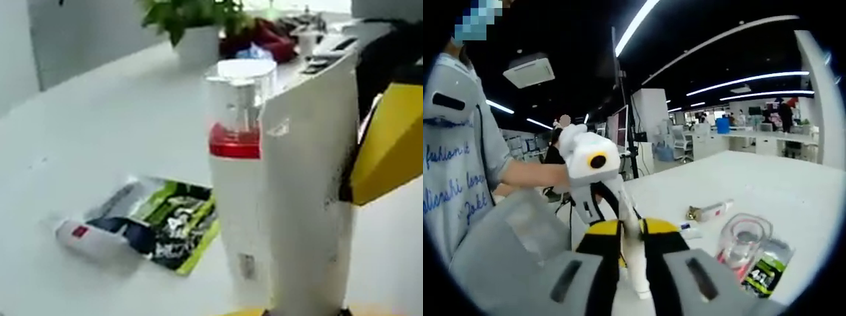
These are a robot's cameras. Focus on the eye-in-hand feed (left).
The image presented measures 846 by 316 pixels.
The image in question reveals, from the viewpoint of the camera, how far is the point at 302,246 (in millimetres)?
85

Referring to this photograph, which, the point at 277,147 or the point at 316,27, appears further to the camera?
the point at 316,27

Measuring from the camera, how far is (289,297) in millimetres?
93

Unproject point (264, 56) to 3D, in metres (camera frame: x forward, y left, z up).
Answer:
(0.764, -0.126, 0.261)

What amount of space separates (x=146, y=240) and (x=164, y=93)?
0.496m

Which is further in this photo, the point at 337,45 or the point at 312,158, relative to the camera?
the point at 337,45

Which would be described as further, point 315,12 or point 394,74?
point 315,12

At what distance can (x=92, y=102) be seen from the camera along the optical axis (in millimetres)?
767

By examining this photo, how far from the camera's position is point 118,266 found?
27.1 centimetres

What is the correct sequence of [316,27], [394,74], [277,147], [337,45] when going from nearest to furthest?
[277,147]
[394,74]
[337,45]
[316,27]

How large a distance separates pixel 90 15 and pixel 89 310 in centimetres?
296.4

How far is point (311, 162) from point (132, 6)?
2784 millimetres

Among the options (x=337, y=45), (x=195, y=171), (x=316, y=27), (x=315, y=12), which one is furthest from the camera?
(x=315, y=12)

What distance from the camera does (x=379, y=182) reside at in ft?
0.256

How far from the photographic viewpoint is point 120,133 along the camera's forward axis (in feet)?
1.801

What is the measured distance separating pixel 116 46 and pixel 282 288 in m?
2.913

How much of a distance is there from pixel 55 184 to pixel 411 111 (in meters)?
0.453

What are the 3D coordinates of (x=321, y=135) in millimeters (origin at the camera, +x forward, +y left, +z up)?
(76, -28, 6)

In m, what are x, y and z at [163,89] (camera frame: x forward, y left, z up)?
(0.766, 0.127, 0.171)

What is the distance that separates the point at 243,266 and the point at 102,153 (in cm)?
34.8

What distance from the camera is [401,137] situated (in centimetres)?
7.7

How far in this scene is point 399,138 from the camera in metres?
0.077

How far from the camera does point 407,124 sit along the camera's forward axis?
0.078 metres
